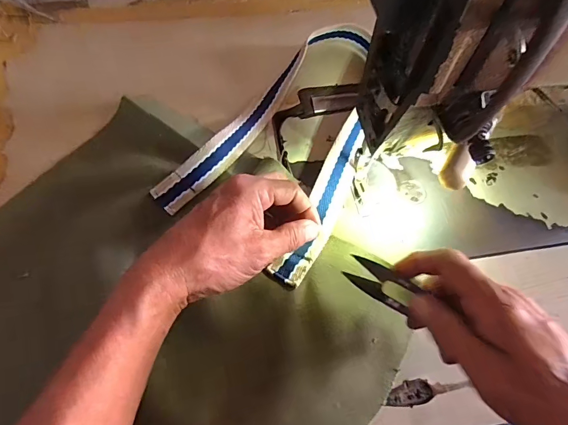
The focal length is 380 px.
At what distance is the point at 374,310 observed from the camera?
0.294m

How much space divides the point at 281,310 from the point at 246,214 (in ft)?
0.278

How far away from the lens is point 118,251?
1.046ft

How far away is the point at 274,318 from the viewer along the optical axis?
11.10 inches

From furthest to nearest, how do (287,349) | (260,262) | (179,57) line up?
1. (179,57)
2. (287,349)
3. (260,262)

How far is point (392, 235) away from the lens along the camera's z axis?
1.093ft

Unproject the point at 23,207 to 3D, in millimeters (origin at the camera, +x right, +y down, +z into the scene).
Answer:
(-221, -4, 320)

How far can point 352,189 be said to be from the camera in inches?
13.60

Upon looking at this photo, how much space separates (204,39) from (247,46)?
0.052m

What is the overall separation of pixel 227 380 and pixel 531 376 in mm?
186

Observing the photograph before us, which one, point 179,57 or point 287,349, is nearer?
point 287,349

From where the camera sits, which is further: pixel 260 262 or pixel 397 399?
pixel 397 399

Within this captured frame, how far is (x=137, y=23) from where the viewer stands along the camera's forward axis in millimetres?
440

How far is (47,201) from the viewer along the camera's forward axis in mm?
323

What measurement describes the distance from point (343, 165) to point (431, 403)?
0.205m

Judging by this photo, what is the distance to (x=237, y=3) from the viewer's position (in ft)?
1.534

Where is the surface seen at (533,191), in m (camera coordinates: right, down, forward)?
(0.240, -0.020, 0.362)

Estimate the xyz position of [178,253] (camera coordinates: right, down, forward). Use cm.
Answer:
(-6.3, 2.5, 22.4)

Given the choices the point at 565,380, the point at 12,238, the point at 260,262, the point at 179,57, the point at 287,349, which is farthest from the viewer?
the point at 179,57

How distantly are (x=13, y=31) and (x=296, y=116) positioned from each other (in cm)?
33.7

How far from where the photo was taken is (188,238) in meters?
0.229

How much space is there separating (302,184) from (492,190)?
0.183 meters

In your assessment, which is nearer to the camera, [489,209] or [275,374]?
[275,374]
